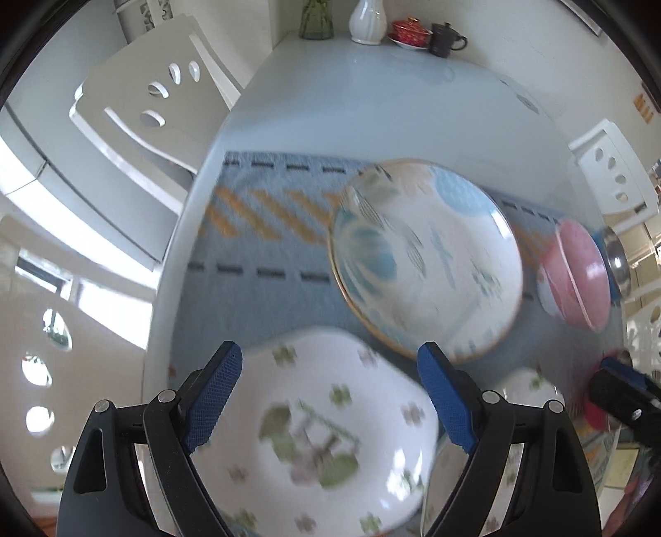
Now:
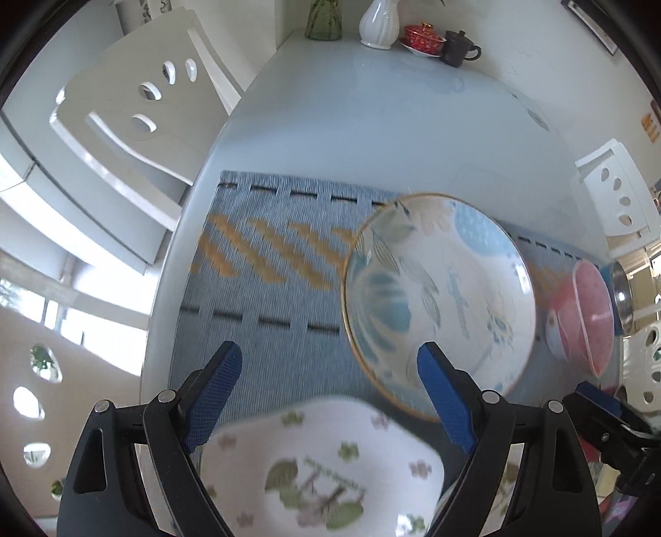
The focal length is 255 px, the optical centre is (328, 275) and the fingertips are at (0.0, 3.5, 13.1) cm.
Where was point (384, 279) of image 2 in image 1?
[369, 233]
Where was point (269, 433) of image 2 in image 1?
[262, 372]
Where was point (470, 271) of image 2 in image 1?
[454, 229]
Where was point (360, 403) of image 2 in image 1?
[347, 336]
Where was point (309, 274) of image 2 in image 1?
[302, 232]
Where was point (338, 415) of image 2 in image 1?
[327, 352]
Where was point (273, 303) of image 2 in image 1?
[270, 257]
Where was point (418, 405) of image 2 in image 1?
[404, 342]
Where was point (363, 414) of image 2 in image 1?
[351, 349]
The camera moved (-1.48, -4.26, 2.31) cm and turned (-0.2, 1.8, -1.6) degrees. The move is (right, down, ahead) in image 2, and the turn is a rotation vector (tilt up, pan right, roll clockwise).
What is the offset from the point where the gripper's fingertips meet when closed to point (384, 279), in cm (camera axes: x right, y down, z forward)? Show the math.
In image 1: (369, 233)
Lens distortion: small
Corrected for the turn = (369, 233) rotated by (0.2, -1.8, 1.6) degrees = (362, 233)
Shift in y = 233 - 279 = -46 px
Pixels from centre = 233 - 275 = -42 px
Depth = (focal length · move down - pixels from centre · move ahead) / shift = (255 · (-4.26) - (-42) · 2.31) / (-46) = (-1086.3 - (-97.02)) / (-46) = -989.28 / (-46) = 21.5 cm
Right of the camera ≈ 4.9 cm
Down from the camera ≈ 0.4 cm
From the fingertips = (right, down, depth) - fingertips = (4.9, 0.4, 21.5) - (0.0, 3.5, 13.1) = (4.9, -3.1, 8.4) cm
Between the fingers? no
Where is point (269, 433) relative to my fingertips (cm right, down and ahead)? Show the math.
In image 1: (262, 372)
Lens distortion: too large to triangulate
Depth ≈ 15.5 cm
Right of the camera ≈ -4.2 cm
Down from the camera ≈ 11.4 cm
From the fingertips = (right, down, depth) - fingertips = (-4.2, 11.4, 15.5) - (0.0, 3.5, 13.1) = (-4.2, 7.9, 2.4) cm
Between the fingers? no
